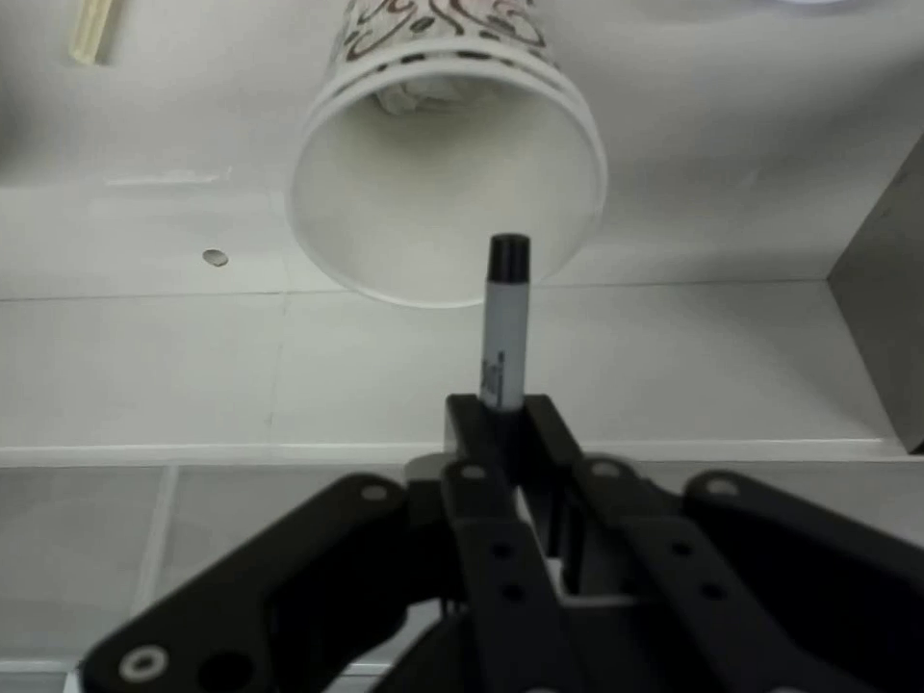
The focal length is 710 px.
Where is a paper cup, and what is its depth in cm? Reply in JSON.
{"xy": [445, 192], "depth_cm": 25.0}
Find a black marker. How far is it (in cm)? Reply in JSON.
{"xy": [505, 332], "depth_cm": 15.1}
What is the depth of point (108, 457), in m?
0.384
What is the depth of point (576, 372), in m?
0.389
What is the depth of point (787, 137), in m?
0.327
